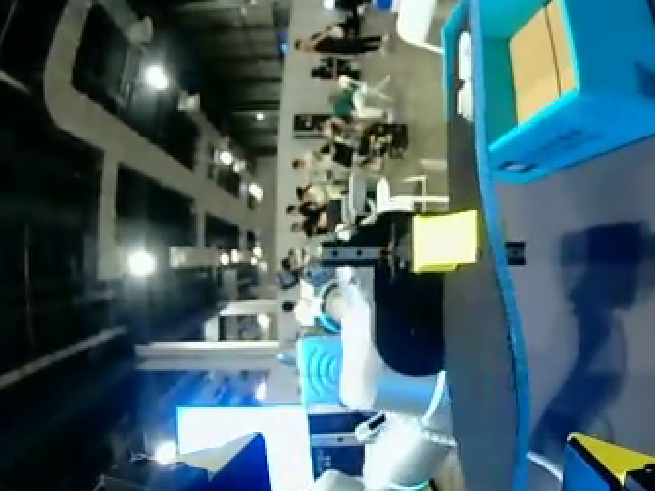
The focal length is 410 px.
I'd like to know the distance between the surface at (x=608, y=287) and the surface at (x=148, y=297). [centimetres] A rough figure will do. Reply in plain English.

Measured point to point, the surface at (x=608, y=287) and the surface at (x=148, y=297) are 695 centimetres apart.

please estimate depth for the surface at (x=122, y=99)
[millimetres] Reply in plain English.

From the lens, the surface at (x=122, y=99) is about 5723 millimetres away.

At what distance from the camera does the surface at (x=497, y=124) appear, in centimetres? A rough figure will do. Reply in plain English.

Seen from the camera, the surface at (x=497, y=124) lies at a depth of 67 centimetres.

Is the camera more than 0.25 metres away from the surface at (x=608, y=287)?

yep

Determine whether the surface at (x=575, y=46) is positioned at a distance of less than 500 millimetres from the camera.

yep

